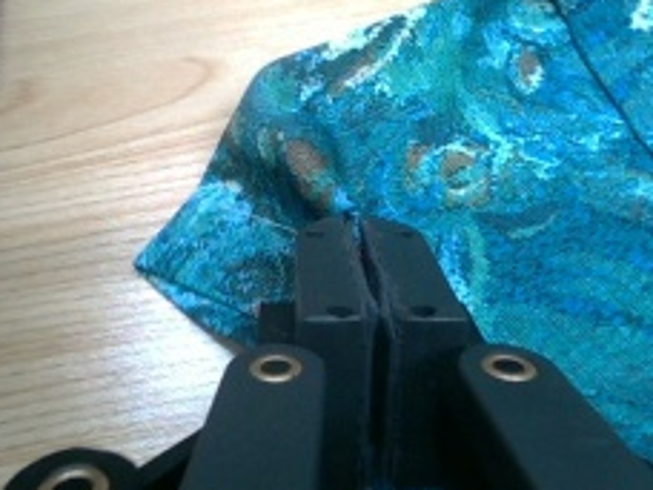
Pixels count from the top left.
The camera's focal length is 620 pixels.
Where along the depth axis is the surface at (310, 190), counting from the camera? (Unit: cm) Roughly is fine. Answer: About 10 centimetres from the camera.
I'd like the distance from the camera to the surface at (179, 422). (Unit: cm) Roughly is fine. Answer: It's 11 centimetres away.
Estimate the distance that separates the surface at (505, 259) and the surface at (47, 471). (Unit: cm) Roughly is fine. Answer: The distance is about 8 centimetres.
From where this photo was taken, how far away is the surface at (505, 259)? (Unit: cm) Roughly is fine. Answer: Around 11 centimetres.
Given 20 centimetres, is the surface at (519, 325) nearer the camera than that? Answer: Yep.
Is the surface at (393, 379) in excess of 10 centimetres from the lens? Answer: Nope.
